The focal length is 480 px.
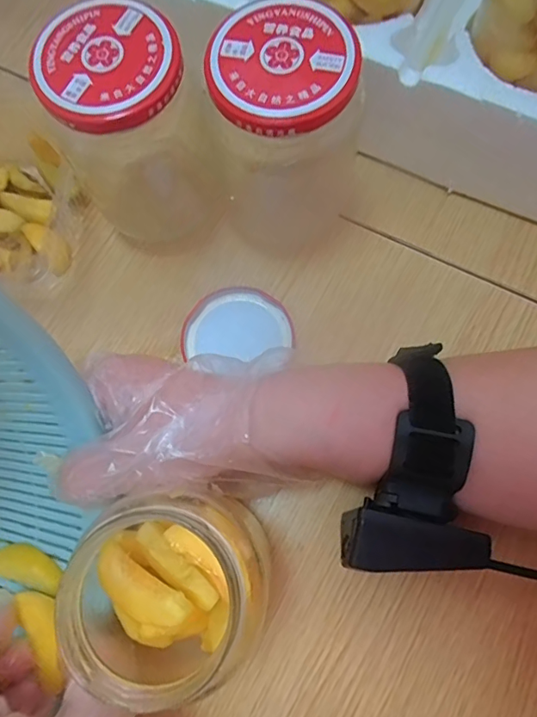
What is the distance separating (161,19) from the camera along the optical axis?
23.5 centimetres

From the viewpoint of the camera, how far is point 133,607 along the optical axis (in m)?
0.214

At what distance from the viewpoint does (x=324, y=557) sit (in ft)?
0.913

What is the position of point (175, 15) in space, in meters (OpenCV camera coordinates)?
(-0.058, -0.213, 0.308)

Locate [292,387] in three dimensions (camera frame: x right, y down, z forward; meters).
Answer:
(0.012, 0.015, 0.239)

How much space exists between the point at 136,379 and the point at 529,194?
0.270 m

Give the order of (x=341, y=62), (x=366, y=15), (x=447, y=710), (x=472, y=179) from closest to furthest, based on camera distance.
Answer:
(x=341, y=62) < (x=447, y=710) < (x=366, y=15) < (x=472, y=179)

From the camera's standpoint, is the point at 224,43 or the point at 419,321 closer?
the point at 224,43

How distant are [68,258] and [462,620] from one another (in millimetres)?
336

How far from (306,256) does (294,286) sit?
2.3 cm

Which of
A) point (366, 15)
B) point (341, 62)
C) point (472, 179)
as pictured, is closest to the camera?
point (341, 62)

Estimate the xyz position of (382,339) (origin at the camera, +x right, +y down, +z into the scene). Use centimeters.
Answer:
(7.4, -1.2, 31.6)

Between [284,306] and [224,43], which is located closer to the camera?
[224,43]

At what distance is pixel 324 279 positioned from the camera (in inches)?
12.94

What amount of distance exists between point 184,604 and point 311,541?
100 mm

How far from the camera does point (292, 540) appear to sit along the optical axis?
28.2cm

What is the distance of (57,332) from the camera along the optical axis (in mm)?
322

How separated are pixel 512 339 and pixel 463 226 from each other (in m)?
0.084

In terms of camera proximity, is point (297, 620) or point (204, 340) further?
point (204, 340)

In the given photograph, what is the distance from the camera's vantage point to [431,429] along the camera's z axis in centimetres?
22.9

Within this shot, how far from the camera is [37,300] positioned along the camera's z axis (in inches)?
12.81

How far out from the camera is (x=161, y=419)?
222 mm

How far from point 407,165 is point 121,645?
13.21 inches
